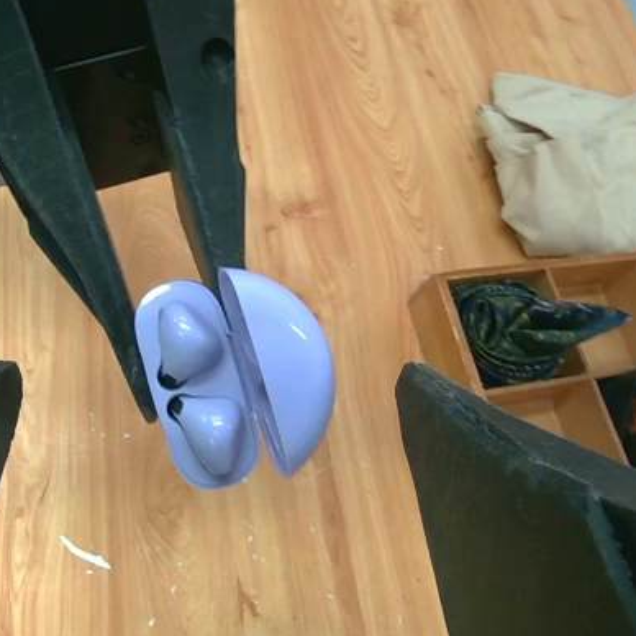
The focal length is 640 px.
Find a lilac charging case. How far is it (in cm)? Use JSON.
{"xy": [274, 369], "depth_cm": 12.9}
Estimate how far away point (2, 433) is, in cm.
14.1
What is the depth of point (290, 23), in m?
0.586
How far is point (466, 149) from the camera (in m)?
0.558
